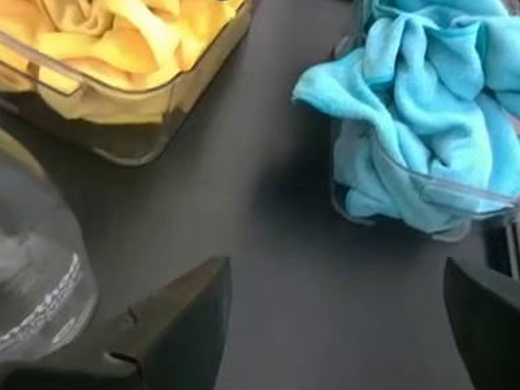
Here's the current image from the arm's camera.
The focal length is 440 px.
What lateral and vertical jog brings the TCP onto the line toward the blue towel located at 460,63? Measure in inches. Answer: Go 4.2in to the right and 1.5in up.
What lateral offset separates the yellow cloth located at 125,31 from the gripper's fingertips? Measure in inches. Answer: For the yellow cloth located at 125,31: 4.5in to the left.
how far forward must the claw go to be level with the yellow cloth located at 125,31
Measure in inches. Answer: Still 7.1in.
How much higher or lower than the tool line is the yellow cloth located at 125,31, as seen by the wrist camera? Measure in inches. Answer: Jog 2.3in up.
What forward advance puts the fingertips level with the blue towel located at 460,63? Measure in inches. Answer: 9.4in ahead.
